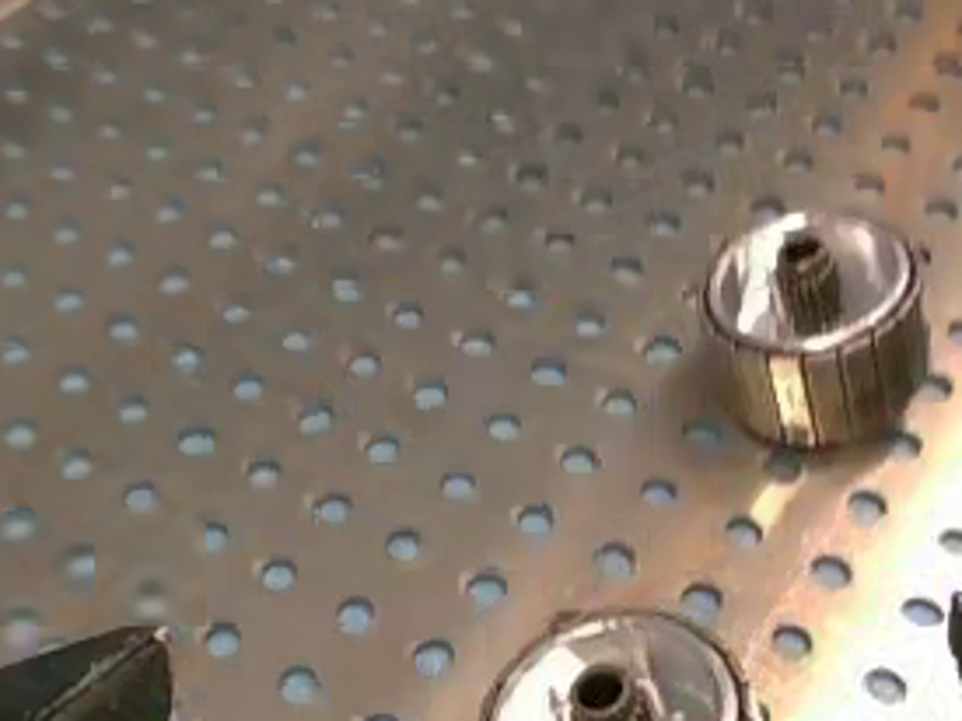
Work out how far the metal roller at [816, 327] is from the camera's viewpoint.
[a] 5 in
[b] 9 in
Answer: [b] 9 in
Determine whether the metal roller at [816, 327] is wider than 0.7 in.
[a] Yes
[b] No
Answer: [a] Yes
